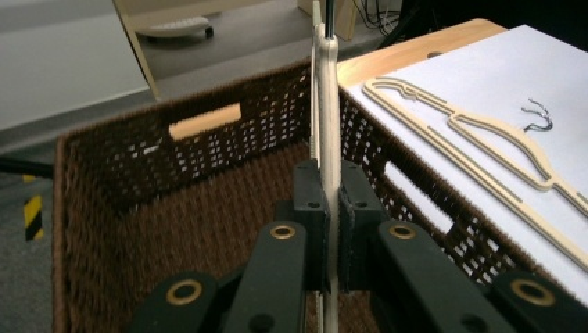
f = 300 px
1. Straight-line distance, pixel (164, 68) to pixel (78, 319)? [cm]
Best guess: 164.0 cm.
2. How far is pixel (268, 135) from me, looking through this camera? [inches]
15.1 in from the camera.
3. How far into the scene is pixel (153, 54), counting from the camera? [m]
Approximately 1.672 m.
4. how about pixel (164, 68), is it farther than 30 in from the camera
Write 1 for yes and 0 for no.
1
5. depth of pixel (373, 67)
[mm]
586 mm, roughly.
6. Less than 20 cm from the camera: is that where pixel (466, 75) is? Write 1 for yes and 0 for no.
0
